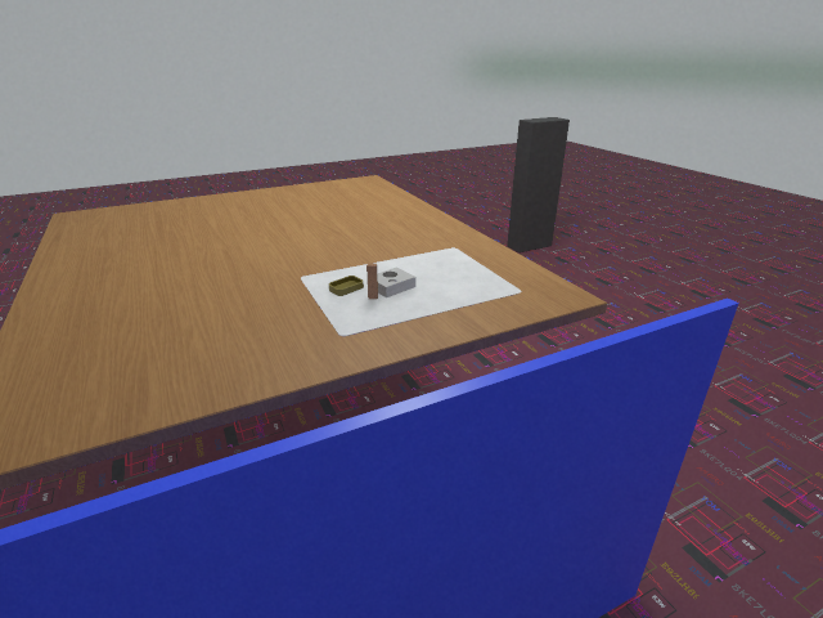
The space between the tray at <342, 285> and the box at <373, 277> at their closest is 42 millimetres.
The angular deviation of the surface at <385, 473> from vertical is 0 deg.
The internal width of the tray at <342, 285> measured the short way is 42 millimetres.
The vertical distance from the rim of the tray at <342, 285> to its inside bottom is 11 millimetres.
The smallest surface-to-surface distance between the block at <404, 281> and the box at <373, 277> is 11 millimetres.
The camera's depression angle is 29 deg.
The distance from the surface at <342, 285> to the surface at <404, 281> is 147 millimetres.
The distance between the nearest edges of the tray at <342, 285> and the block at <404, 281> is 10 millimetres.
